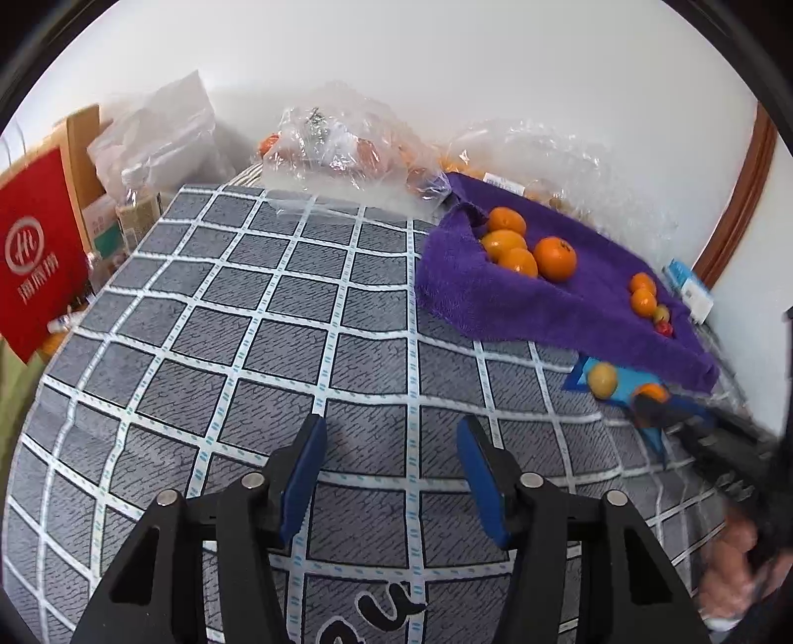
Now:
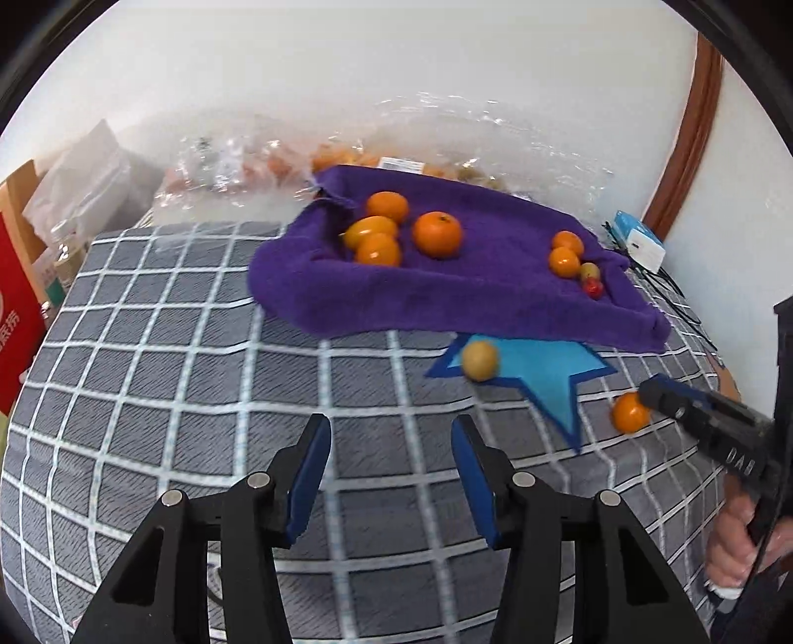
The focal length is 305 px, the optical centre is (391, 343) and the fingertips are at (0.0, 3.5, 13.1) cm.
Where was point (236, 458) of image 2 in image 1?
[410, 457]
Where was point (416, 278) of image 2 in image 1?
[564, 297]
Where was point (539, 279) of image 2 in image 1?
[627, 314]
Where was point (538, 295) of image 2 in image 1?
[639, 329]
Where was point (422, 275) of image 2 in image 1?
[568, 295]
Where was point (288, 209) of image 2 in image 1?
[408, 205]
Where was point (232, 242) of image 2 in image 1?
[359, 224]
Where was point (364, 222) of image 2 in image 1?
[498, 234]
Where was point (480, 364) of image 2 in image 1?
[606, 385]
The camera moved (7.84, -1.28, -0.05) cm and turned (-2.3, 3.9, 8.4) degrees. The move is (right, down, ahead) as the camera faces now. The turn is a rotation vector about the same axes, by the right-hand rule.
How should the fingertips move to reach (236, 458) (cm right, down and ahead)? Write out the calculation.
In image 1: (410, 457)
Lens distortion: too large to triangulate
Depth by eye ≈ 12.4 cm
Right of the camera ≈ -7.3 cm
Down from the camera ≈ 5.4 cm
Offset = (right, down, depth) − fingertips = (-7.3, 5.4, 12.4) − (0.0, 3.5, 13.1) = (-7.3, 1.9, -0.7) cm
Between the fingers? no
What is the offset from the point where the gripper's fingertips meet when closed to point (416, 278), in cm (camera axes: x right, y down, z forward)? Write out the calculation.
In image 1: (564, 297)
Lens distortion: too large to triangulate
Depth by eye ≈ 17.7 cm
Right of the camera = (x − centre x) × depth ÷ focal length = (416 − 391) × 17.7 ÷ 305 = 1.5 cm
Down from the camera = (y − centre y) × depth ÷ focal length = (278 − 343) × 17.7 ÷ 305 = -3.8 cm
Offset = (right, down, depth) − fingertips = (1.5, -3.8, 17.7) − (0.0, 3.5, 13.1) = (1.5, -7.3, 4.6) cm
Between the fingers? no
